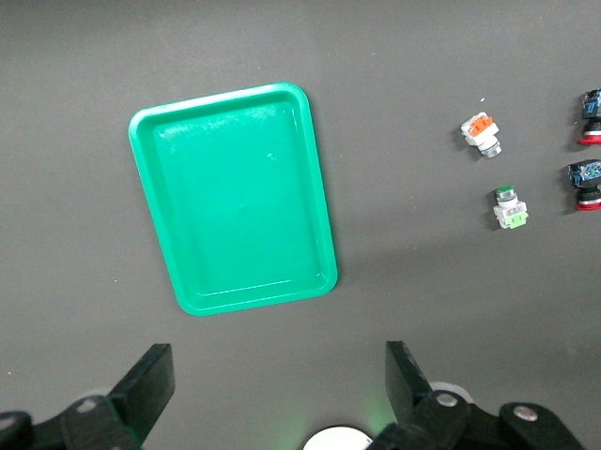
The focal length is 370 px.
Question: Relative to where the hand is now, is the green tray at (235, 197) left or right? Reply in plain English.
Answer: Left, that's it.

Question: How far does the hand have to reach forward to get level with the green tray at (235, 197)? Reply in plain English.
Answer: Still 420 mm.

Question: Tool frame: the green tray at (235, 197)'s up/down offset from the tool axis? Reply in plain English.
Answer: Jog 76 mm up.

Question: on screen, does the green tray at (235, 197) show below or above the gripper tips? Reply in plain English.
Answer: In the image, the green tray at (235, 197) is above the gripper tips.

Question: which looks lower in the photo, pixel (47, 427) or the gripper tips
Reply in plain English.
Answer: In the photo, pixel (47, 427) appears lower than the gripper tips.

